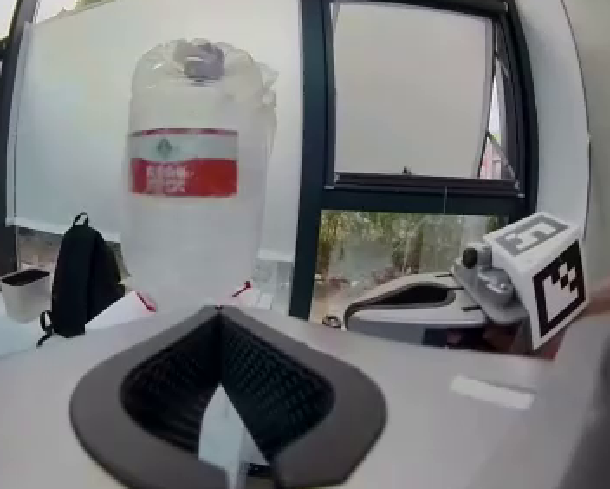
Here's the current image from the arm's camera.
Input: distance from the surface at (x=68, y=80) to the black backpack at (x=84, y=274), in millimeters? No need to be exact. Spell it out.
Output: One thousand forty-two millimetres.
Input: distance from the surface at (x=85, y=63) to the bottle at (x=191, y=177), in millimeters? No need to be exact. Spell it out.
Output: One thousand two hundred eighty-eight millimetres.
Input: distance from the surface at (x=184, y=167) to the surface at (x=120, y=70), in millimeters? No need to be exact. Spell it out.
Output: One thousand eighty-three millimetres.
